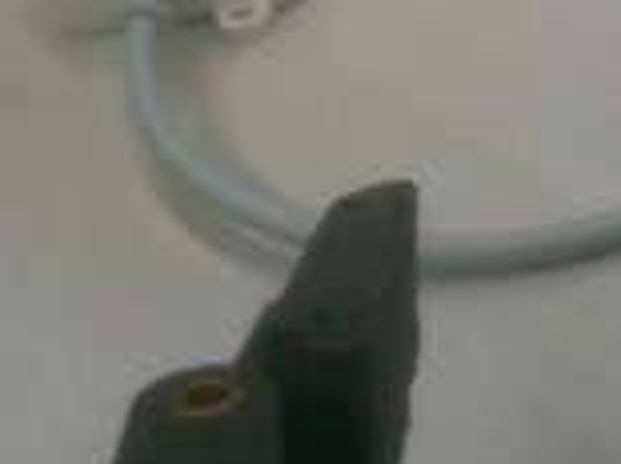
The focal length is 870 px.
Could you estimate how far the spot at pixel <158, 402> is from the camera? about 7.2 cm
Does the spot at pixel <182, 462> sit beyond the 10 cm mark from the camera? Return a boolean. false
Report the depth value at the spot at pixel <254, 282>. about 18.3 cm
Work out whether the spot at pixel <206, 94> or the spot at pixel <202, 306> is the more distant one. the spot at pixel <206, 94>
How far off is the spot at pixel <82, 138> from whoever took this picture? about 22.2 cm
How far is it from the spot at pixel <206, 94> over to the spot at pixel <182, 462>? about 16.2 cm
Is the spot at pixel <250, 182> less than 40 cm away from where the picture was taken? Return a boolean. true
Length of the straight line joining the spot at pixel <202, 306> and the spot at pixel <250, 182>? about 3.1 cm
